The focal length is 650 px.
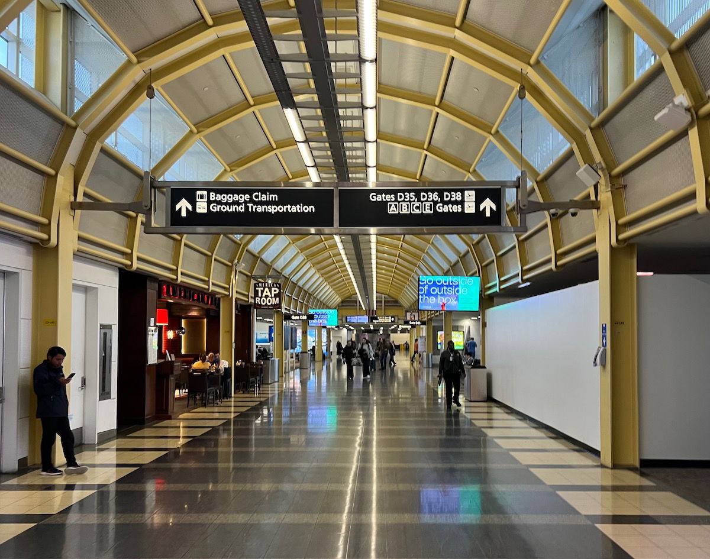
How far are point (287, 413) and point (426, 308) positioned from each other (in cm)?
490

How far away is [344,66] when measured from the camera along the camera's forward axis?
1047 cm

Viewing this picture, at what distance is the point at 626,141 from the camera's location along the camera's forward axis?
7.85 metres

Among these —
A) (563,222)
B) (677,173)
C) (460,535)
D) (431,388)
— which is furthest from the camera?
(431,388)

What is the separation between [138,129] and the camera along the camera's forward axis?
1050 cm

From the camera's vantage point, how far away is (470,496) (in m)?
6.93

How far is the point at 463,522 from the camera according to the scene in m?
5.93

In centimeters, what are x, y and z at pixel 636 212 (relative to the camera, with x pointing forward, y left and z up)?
(785, -341, 81)

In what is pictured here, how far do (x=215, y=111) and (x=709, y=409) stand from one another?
9.05m

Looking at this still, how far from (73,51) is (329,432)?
7.34 m

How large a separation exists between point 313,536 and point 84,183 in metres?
5.99

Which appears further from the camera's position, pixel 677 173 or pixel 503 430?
pixel 503 430

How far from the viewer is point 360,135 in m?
12.3

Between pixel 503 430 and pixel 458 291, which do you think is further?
pixel 458 291

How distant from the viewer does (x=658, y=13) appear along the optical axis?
6578 millimetres

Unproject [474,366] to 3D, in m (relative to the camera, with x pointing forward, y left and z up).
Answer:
(17.56, -3.24, -2.35)

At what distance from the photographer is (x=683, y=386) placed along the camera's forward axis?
866 centimetres

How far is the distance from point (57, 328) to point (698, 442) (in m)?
8.70

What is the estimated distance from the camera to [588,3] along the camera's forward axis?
25.3 feet

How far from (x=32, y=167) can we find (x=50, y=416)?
311 cm

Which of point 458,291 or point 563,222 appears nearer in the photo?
point 563,222

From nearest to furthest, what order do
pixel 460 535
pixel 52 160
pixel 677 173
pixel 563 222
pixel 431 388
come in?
pixel 460 535 < pixel 677 173 < pixel 52 160 < pixel 563 222 < pixel 431 388

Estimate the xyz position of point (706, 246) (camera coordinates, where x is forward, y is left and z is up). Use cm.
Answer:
(903, -489, 46)
